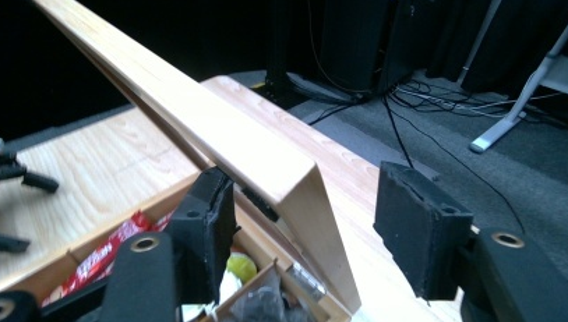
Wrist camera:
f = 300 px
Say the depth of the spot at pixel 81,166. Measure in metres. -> It's roughly 0.467 m from the lens.
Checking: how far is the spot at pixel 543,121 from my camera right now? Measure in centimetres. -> The spot at pixel 543,121 sits about 165.7 cm away.
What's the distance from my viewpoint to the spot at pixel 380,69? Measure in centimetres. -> It's 161.7 cm away.
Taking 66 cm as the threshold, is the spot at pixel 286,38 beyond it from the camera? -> Yes.
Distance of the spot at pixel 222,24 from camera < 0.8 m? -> No.
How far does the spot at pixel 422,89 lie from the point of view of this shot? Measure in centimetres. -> 189.8 cm.
